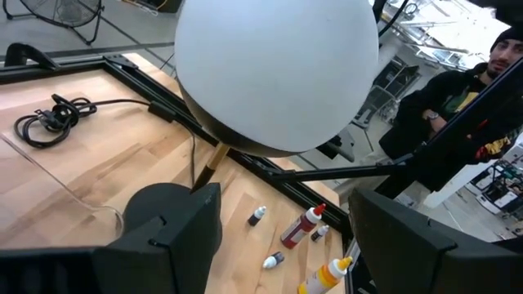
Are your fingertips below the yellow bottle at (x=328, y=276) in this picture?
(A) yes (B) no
B
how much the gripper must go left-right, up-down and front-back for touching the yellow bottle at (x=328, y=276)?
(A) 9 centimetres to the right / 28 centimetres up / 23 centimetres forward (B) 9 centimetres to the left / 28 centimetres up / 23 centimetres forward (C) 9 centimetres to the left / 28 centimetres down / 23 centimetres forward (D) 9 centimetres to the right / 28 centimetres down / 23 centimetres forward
D
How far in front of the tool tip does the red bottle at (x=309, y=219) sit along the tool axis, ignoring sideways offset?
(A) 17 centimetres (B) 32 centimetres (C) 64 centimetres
B
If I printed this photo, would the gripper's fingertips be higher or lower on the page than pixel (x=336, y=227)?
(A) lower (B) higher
B
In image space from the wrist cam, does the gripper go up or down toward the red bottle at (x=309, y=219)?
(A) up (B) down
B
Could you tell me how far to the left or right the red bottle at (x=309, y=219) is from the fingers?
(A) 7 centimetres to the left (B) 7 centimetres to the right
B
